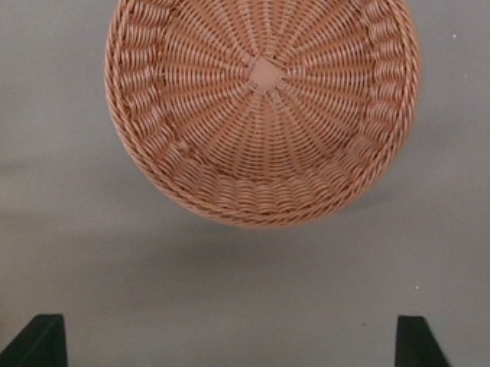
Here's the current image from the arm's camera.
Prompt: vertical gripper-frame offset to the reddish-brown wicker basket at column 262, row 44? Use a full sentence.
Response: The vertical component of the reddish-brown wicker basket's offset from the gripper axis, in the wrist image, is 8.5 cm up.

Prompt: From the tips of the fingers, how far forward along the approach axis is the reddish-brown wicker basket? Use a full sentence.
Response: The forward distance from the fingertips along the gripper's pointing direction to the reddish-brown wicker basket is 41.0 cm.

